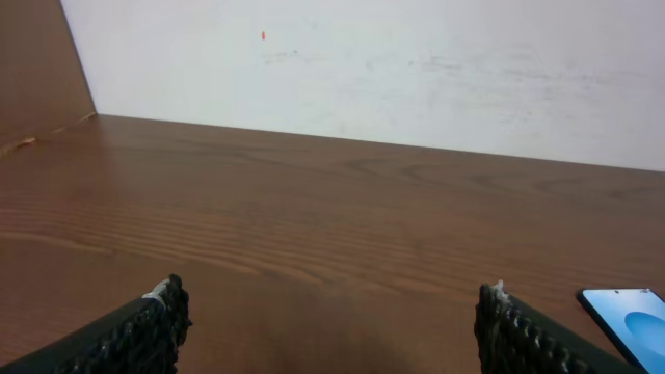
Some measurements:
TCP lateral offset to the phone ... 26 centimeters to the right.
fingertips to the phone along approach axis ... 15 centimeters.
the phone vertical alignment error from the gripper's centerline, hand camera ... 16 centimeters down.
